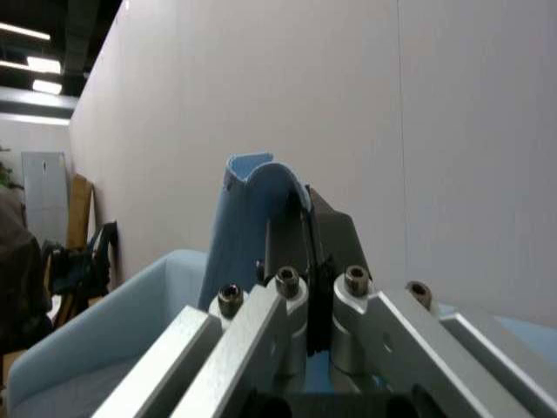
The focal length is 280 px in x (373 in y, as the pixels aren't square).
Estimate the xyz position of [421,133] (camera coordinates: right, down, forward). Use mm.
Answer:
(310, -124, 598)

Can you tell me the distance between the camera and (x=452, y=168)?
55.8 centimetres

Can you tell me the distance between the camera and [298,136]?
86.0cm

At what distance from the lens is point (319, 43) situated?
2.563ft

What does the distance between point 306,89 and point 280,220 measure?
74.4cm

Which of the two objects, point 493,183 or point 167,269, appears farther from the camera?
point 167,269

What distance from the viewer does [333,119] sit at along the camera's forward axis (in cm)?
76.0

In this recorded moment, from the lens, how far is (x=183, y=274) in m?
1.31

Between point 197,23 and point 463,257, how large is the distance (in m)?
1.25

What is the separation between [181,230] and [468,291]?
1.31m

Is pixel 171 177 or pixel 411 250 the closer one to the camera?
pixel 411 250

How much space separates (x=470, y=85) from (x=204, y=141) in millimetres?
1030

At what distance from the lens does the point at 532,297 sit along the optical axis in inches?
18.93

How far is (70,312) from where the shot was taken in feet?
8.30

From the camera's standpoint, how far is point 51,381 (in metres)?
1.09

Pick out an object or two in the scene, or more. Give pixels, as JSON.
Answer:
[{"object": "blue cloth", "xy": [248, 218]}]

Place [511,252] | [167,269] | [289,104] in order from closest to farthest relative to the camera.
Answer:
[511,252] < [289,104] < [167,269]

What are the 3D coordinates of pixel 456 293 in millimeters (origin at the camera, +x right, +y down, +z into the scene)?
(366, 126, 568)
